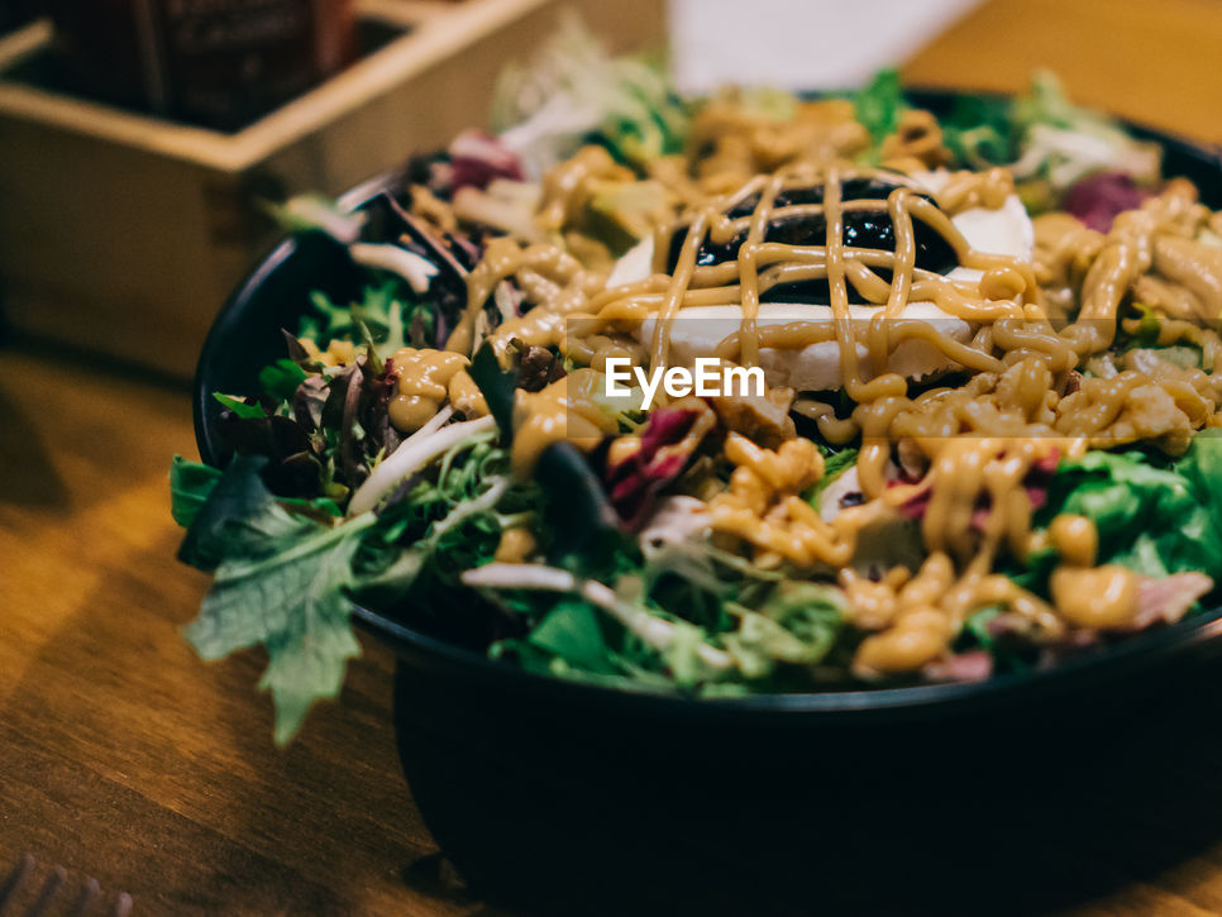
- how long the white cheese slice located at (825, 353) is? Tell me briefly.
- Probably 83 mm.
